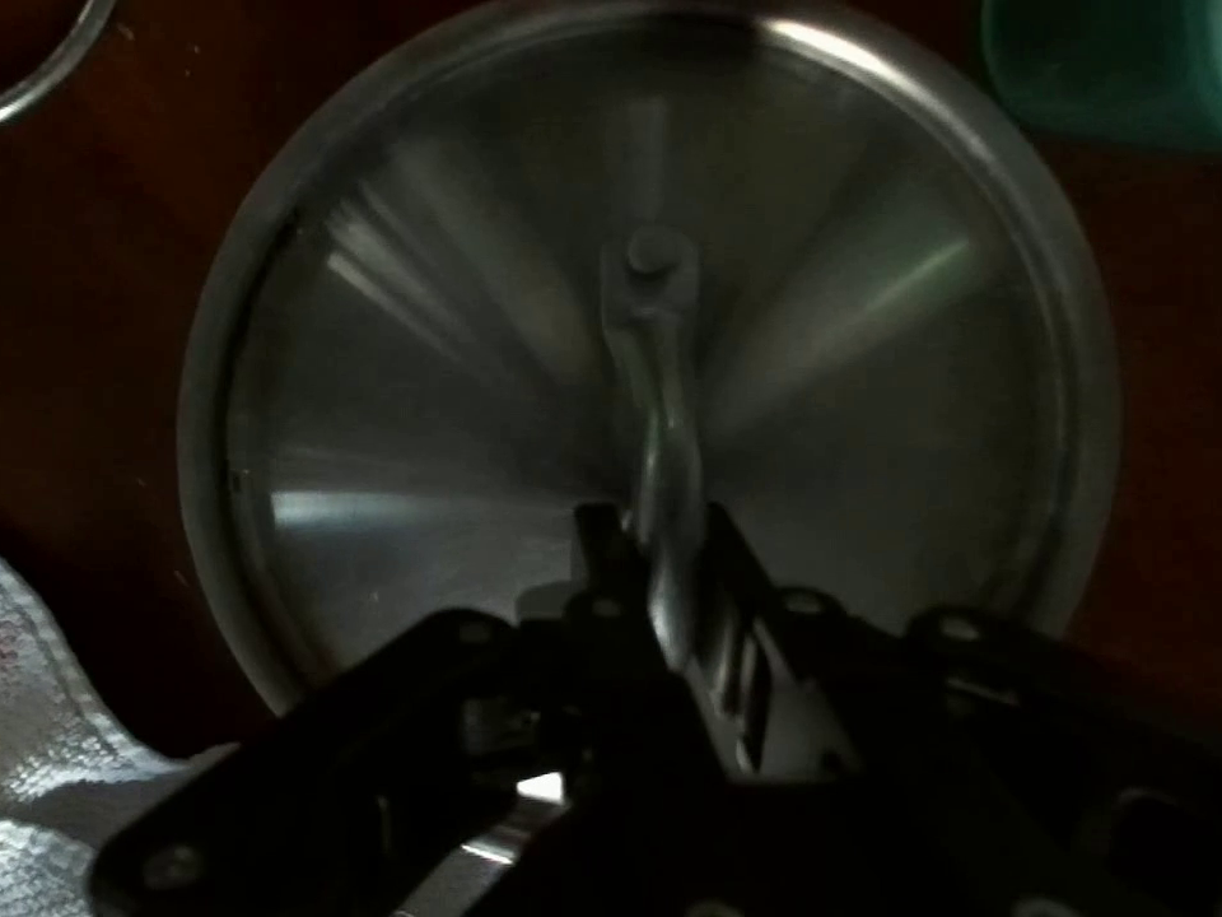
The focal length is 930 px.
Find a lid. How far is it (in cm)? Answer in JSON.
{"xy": [404, 441], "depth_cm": 19.2}
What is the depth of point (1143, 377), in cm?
27.0
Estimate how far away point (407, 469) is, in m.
0.192
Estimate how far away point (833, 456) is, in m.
0.189
